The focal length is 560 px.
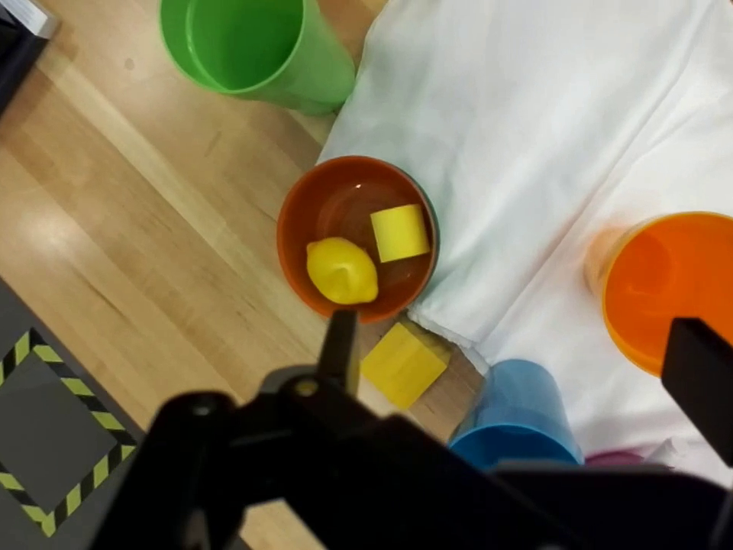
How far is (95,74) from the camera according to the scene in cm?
51.4

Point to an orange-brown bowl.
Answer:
[337,207]

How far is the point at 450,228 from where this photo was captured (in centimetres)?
43.5

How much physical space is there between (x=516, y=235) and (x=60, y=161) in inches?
16.11

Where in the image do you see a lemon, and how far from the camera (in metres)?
(341, 270), 0.406 metres

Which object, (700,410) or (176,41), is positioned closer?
(700,410)

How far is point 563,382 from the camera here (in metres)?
0.434

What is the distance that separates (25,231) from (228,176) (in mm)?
208

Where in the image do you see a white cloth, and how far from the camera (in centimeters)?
(505, 144), 41.8 centimeters

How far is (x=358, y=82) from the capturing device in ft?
1.483

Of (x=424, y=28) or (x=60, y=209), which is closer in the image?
(x=424, y=28)

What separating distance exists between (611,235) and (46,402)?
189.9 centimetres

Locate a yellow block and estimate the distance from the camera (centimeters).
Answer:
(404, 367), 41.6 centimeters

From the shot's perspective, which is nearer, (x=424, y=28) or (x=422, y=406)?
(x=424, y=28)

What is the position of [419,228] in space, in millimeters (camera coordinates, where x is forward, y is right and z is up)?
(396, 38, 33)

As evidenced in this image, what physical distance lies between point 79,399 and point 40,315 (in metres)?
1.423

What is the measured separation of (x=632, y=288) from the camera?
1.347 ft

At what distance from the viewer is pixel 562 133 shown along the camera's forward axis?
0.406 metres

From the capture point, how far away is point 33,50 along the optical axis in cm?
52.0

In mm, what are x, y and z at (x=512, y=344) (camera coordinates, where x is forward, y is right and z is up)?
(437, 117, -56)

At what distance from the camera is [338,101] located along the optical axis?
17.59 inches
